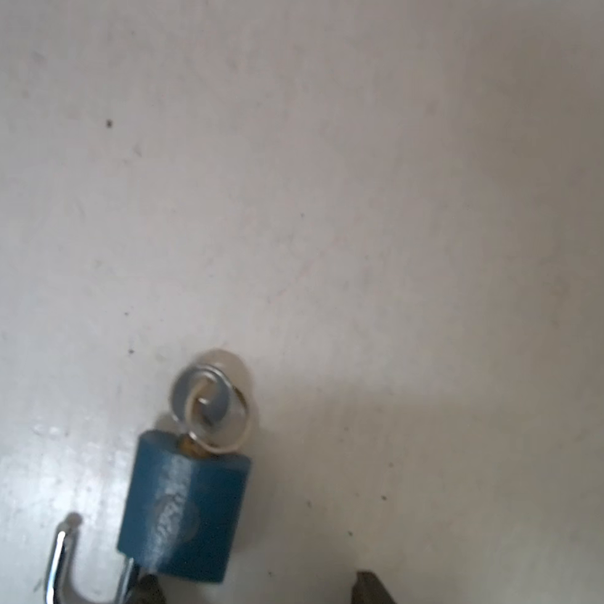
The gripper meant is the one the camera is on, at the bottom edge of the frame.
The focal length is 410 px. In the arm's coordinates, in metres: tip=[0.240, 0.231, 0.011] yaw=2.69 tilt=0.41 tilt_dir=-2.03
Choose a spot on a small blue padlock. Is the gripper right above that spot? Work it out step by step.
Small blue padlock: pixel (185, 512)
Spot straight below the gripper: (255, 585)
Error right in the image ≈ -0.015 m
Error up in the image ≈ 0.022 m
Image right, in the arm's axes = (cos(yaw), sin(yaw)) = (cos(2.69), sin(2.69)) = (-0.900, 0.436)
Image up, in the arm's axes = (-sin(yaw), cos(yaw)) = (-0.436, -0.900)
Move = error right × image right + error up × image up = -0.015 × (-0.900, 0.436) + 0.022 × (-0.436, -0.900) = (0.004, -0.026) m
New position = tip + move = (0.240, 0.231) + (0.004, -0.026) = (0.244, 0.205) m
Distance to move = √(0.004² + (-0.026)²) = 0.026 m
Lined up (within 0.02 m)? 0.026 ≥ 0.02, so no
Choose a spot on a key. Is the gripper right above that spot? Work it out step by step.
Key: pixel (213, 396)
Spot straight below the gripper: (255, 585)
Error right in the image ≈ -0.010 m
Error up in the image ≈ 0.043 m
Image right, in the arm's axes = (cos(yaw), sin(yaw)) = (cos(2.69), sin(2.69)) = (-0.900, 0.436)
Image up, in the arm's axes = (-sin(yaw), cos(yaw)) = (-0.436, -0.900)
Move = error right × image right + error up × image up = -0.010 × (-0.900, 0.436) + 0.043 × (-0.436, -0.900) = (-0.010, -0.043) m
New position = tip + move = (0.240, 0.231) + (-0.010, -0.043) = (0.230, 0.188) m
Distance to move = √((-0.010)² + (-0.043)²) = 0.044 m
Lined up (within 0.02 m)? 0.044 ≥ 0.02, so no
